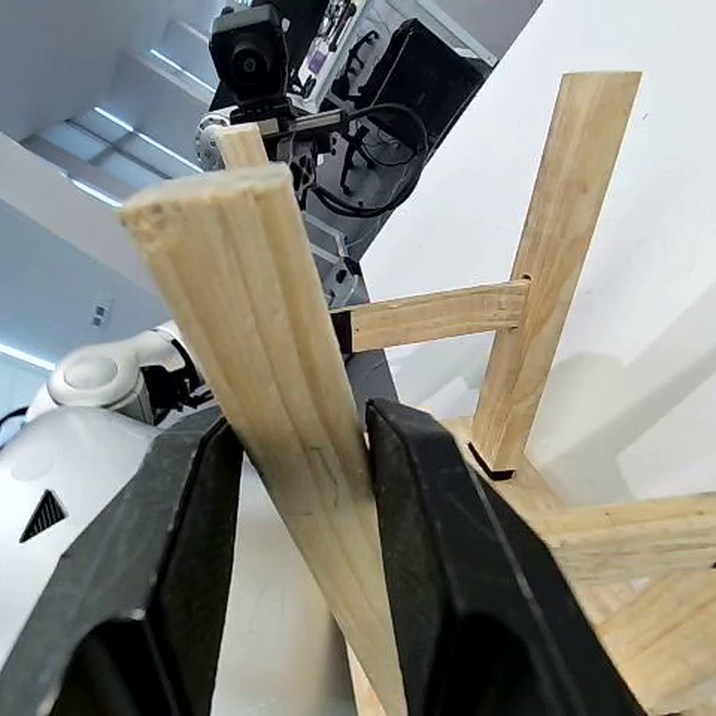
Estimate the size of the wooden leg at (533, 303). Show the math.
True size ≈ 20.8 cm
Edge pixels: (486, 463), (603, 73)
Apparent size = √((603 − 486)² + (463 − 73)²) = 407 px
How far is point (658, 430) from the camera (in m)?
0.25
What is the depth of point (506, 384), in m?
0.26
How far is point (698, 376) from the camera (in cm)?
24.0
